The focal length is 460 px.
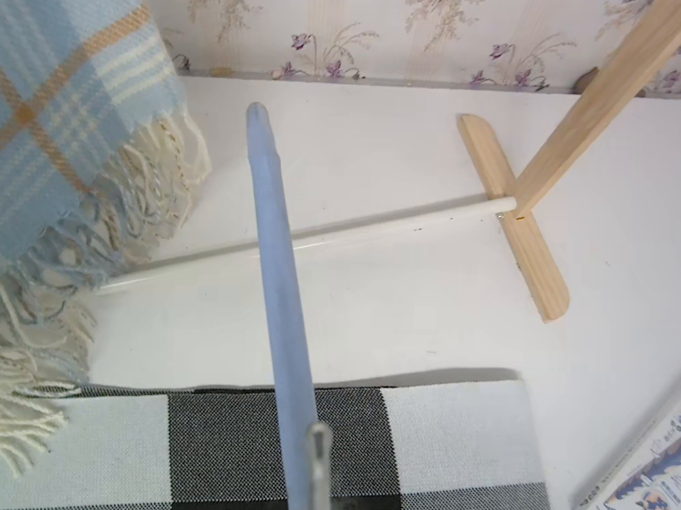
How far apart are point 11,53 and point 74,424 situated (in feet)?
0.825

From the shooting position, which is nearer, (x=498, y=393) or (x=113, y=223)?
(x=113, y=223)

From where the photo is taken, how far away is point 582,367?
0.416m

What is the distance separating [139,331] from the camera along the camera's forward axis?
0.380 metres

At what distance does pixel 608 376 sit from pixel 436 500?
7.60 inches

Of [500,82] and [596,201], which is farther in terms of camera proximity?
[500,82]

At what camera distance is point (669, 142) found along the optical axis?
544mm

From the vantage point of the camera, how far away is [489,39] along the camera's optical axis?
0.531 metres

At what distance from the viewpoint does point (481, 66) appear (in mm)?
559

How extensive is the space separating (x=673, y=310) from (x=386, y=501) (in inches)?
12.95

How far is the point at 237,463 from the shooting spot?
33.8 cm

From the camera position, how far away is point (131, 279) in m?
0.389

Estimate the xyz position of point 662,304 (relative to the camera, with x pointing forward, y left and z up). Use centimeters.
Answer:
(45.3, -30.8, -4.6)

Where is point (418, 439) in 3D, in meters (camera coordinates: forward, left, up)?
(0.362, -0.061, -0.139)

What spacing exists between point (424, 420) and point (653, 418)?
0.672ft

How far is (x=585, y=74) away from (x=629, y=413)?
38.1 centimetres

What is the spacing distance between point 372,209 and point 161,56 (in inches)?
9.58

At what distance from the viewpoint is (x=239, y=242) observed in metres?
0.425

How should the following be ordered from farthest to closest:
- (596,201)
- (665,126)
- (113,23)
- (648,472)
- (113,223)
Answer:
(665,126), (596,201), (648,472), (113,223), (113,23)

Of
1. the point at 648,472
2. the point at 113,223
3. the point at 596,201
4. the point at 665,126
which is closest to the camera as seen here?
the point at 113,223

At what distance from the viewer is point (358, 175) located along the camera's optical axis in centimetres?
47.4

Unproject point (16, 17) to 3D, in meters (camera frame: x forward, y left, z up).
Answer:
(0.203, 0.146, 0.100)

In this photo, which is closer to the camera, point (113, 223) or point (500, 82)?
point (113, 223)
